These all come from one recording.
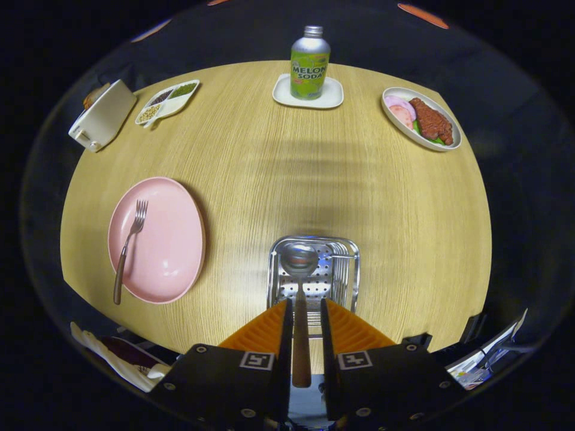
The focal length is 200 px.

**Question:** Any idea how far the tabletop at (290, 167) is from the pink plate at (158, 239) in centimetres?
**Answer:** ~23.2 cm

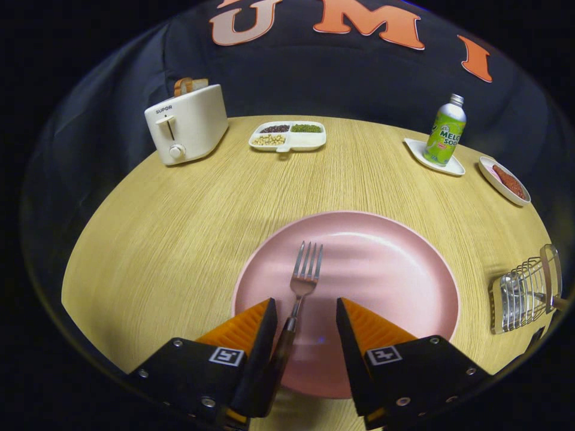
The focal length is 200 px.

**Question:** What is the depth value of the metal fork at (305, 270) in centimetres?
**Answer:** The camera is 17.9 cm from the metal fork at (305, 270).

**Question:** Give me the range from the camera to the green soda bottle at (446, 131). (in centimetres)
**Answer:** About 24.6 cm.

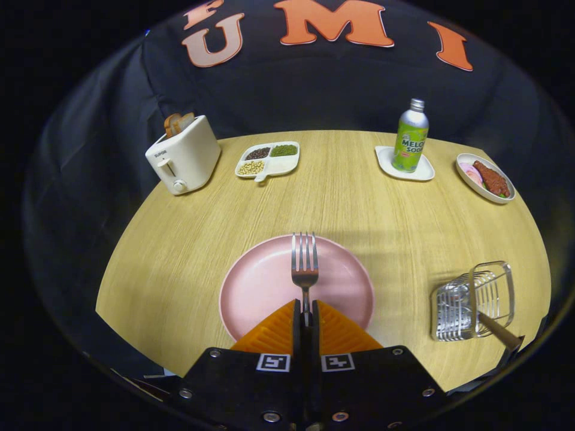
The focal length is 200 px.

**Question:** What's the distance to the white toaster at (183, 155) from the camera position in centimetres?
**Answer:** Close to 36.4 cm.

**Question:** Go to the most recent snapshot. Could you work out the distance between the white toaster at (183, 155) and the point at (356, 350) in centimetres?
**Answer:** Straight line: 45.2 cm.

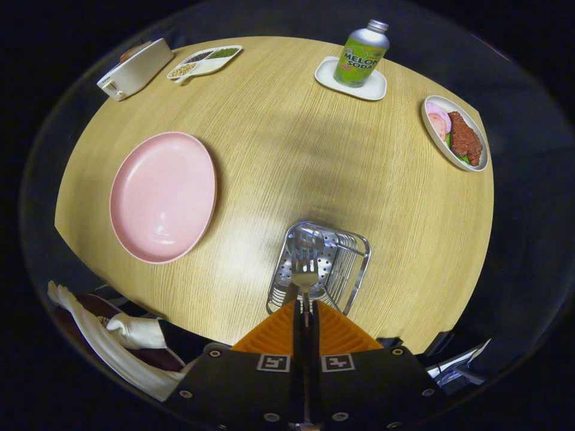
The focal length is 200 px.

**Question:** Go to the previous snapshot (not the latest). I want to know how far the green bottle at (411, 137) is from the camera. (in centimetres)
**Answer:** Estimated at 29.5 cm.

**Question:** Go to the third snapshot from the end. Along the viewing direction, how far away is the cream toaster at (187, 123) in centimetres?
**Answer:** Maybe 27.3 cm.

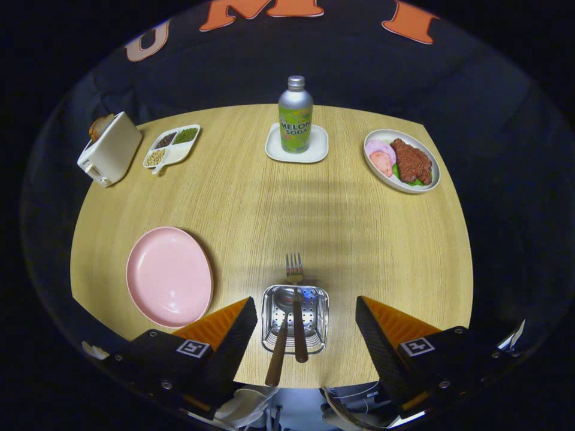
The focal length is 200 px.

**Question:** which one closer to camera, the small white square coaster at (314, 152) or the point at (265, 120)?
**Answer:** I'd say the small white square coaster at (314, 152).

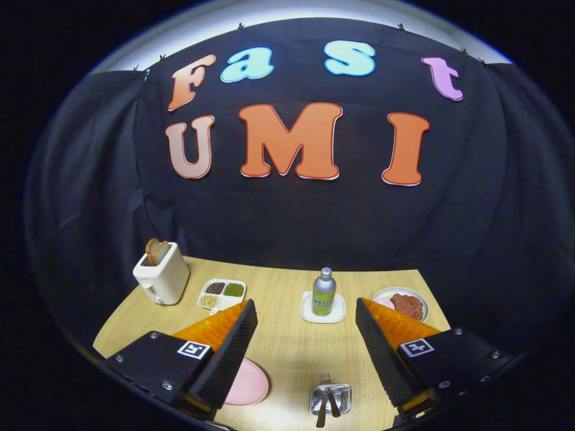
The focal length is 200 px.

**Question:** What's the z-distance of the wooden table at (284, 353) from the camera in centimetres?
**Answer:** I'd estimate 37.0 cm.

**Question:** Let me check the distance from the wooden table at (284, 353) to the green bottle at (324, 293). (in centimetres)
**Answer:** ~21.3 cm

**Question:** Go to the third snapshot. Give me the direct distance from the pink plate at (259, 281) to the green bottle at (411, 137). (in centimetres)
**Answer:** I'd say 39.7 cm.

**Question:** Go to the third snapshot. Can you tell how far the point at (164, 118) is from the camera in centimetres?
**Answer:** Looks like 66.2 cm.

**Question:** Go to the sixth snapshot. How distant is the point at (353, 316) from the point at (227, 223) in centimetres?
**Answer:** About 61.8 cm apart.

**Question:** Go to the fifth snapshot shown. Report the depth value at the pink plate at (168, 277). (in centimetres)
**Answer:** About 29.3 cm from the camera.

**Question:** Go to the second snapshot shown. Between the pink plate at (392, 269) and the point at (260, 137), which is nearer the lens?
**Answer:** The nearer one is the pink plate at (392, 269).

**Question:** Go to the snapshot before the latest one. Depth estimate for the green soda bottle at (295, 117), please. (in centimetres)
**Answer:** About 29.1 cm.

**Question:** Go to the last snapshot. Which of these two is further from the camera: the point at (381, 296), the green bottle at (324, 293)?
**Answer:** That's the point at (381, 296).

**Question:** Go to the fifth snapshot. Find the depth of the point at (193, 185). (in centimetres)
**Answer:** It's about 37.6 cm away.

